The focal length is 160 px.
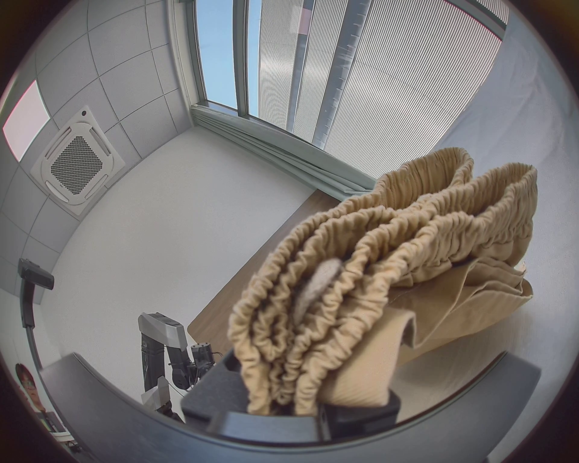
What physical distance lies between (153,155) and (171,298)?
183.6 centimetres

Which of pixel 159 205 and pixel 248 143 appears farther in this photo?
pixel 248 143

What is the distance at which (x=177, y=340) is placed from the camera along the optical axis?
31.0 centimetres

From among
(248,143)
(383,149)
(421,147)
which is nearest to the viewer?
(421,147)

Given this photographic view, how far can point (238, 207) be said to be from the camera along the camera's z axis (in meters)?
1.23

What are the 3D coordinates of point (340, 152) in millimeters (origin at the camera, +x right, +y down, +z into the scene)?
(382, -585, 1049)

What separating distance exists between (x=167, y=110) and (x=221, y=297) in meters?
2.25

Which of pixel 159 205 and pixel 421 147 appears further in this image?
pixel 159 205

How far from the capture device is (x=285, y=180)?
4.594ft

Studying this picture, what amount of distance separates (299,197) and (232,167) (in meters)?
0.74

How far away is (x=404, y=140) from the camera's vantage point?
2.313 ft

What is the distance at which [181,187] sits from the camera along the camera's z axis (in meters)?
1.29

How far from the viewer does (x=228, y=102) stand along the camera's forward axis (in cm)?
144.8

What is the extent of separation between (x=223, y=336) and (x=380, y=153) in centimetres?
150.5

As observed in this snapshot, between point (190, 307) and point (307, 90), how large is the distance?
1670 mm

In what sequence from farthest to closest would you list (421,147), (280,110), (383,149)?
(280,110) > (383,149) > (421,147)

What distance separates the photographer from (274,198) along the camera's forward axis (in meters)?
1.30

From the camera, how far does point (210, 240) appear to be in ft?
3.56

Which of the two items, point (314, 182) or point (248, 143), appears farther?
point (248, 143)

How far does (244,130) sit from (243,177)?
1.594ft

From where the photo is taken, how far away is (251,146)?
1.42 meters

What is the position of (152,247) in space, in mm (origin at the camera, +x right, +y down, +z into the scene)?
(-1087, 123, 1001)

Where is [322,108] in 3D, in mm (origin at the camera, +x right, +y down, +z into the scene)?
(234, -855, 894)
